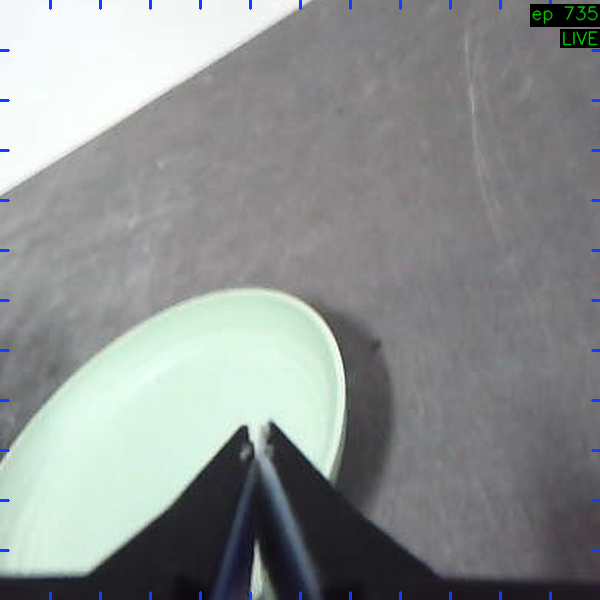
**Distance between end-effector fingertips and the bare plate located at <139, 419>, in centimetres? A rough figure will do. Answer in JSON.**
{"value_cm": 23}

